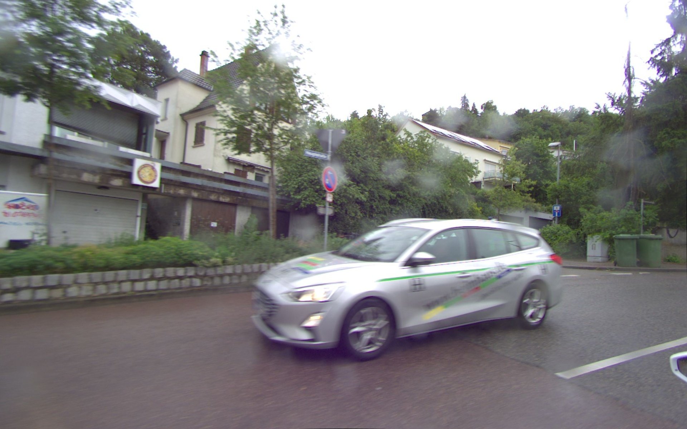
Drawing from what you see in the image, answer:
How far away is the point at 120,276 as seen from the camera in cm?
564

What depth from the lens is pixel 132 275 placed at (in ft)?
18.8

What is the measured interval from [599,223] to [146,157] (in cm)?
1886

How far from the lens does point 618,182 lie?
15131mm

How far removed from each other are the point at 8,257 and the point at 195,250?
8.24 ft

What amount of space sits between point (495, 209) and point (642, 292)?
33.1 meters

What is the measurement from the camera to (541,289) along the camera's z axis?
4963mm

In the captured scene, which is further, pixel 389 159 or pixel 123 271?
pixel 389 159

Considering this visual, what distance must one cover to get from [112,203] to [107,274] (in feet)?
37.7

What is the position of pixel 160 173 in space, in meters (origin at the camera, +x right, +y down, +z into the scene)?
(-8.11, -1.83, 15.38)

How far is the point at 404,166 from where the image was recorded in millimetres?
26734

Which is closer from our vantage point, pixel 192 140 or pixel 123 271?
pixel 123 271

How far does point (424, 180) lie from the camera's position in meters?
26.2

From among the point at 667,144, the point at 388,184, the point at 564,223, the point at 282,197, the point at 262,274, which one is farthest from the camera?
the point at 388,184

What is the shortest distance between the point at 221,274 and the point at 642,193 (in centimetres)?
1867

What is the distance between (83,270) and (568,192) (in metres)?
20.8

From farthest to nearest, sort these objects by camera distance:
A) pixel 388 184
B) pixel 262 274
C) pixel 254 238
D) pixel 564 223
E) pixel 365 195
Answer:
pixel 388 184
pixel 365 195
pixel 564 223
pixel 254 238
pixel 262 274

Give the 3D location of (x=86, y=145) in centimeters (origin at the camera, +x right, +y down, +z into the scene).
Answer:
(-974, -257, 1318)

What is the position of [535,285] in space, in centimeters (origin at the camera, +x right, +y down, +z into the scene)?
(265, 92, 494)

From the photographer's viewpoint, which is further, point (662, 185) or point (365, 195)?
point (365, 195)

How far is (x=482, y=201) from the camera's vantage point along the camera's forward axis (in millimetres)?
38404

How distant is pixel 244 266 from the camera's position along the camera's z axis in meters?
6.83

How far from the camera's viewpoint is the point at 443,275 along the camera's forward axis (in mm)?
4129
